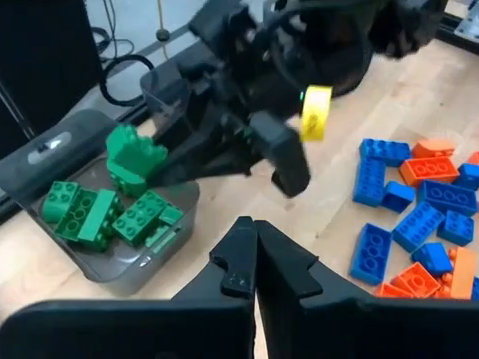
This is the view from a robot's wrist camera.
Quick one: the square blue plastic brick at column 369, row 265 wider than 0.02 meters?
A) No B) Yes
B
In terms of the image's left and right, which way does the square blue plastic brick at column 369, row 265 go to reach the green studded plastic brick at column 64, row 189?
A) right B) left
B
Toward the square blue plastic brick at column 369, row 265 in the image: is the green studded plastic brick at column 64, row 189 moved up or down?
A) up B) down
B
